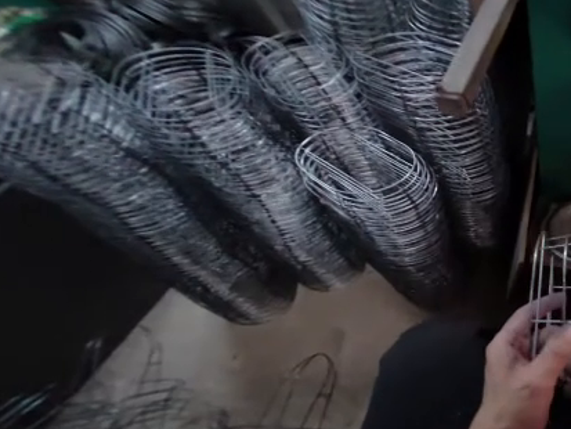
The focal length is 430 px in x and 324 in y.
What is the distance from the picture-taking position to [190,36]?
1.55 metres

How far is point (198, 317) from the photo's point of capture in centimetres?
130.7

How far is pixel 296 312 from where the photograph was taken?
1.22 m

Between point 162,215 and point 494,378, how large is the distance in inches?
29.00

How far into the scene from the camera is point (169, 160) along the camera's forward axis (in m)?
0.82

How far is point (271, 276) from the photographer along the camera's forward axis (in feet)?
3.92

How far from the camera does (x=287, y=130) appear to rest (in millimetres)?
788

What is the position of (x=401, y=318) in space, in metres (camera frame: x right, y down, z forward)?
(0.238, 0.330, 1.086)

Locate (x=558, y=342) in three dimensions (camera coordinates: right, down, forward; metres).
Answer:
(0.168, 0.122, 0.266)

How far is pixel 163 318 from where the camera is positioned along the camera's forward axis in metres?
1.35

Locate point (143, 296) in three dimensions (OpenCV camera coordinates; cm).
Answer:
(-25.8, 23.0, 126.4)

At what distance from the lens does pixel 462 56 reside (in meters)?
0.40

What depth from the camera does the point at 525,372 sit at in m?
0.28
